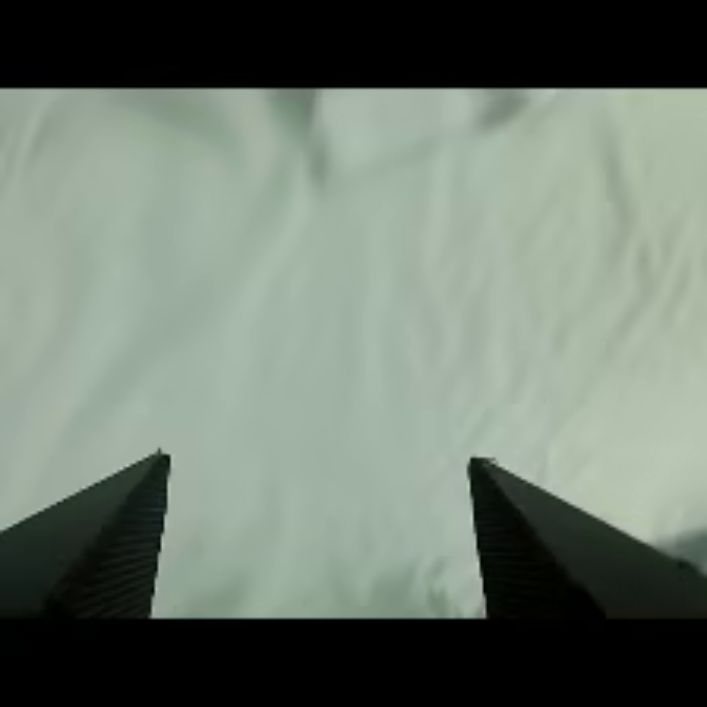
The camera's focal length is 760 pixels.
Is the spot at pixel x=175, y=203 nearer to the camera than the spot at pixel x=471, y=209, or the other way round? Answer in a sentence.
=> Of the two, the spot at pixel x=471, y=209 and the spot at pixel x=175, y=203, the one nearest the camera is the spot at pixel x=175, y=203.
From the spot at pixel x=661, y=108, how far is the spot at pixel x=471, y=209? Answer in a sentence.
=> distance from the spot at pixel x=661, y=108 to the spot at pixel x=471, y=209 is roughly 0.156 meters
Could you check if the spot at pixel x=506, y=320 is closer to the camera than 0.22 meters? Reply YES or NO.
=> NO
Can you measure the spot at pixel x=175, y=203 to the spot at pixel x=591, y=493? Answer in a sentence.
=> The distance of the spot at pixel x=175, y=203 from the spot at pixel x=591, y=493 is about 0.363 meters.
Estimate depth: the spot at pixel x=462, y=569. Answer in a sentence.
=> The camera is separated from the spot at pixel x=462, y=569 by 0.434 meters.
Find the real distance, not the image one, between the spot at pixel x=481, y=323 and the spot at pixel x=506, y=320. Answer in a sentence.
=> A string stretched from the spot at pixel x=481, y=323 to the spot at pixel x=506, y=320 would measure 0.019 meters.
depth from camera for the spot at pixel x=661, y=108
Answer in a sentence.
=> From the lens, the spot at pixel x=661, y=108 is about 0.421 meters away.
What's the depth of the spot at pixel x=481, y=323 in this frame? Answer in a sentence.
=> Judging by eye, the spot at pixel x=481, y=323 is 0.376 meters from the camera.
